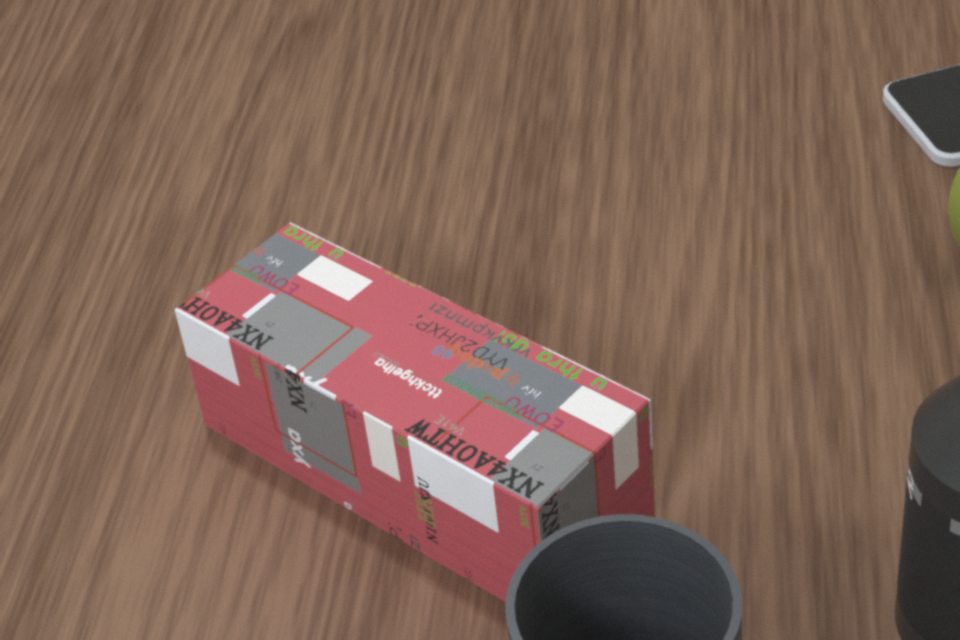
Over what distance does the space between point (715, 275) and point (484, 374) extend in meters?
0.18

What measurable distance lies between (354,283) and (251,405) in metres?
0.07

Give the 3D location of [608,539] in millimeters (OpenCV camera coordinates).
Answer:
(44, 75, 634)

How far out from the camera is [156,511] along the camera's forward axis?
2.618 feet

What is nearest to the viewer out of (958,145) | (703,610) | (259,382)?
(703,610)

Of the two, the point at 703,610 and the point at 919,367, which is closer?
the point at 703,610

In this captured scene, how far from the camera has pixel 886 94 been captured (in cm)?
96.3

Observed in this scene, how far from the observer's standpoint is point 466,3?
107.8cm

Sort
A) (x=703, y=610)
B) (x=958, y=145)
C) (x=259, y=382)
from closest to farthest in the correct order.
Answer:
(x=703, y=610) → (x=259, y=382) → (x=958, y=145)

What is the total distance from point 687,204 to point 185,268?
0.25 m

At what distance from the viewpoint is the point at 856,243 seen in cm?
88.9

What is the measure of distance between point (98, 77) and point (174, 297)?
208 mm

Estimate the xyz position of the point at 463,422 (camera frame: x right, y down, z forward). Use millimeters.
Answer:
(-6, 40, 722)

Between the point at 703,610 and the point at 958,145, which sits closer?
the point at 703,610

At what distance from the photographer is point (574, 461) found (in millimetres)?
701

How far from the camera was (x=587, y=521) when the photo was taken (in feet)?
2.07

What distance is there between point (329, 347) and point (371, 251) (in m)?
0.16

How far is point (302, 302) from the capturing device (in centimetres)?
78.4

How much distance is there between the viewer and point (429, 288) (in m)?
0.89

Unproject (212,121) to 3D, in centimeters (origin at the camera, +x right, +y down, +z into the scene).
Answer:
(-14.5, -10.8, 101.2)

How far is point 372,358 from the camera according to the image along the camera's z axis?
2.473ft

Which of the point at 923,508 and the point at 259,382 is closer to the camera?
the point at 923,508

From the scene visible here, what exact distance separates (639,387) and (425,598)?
147 millimetres
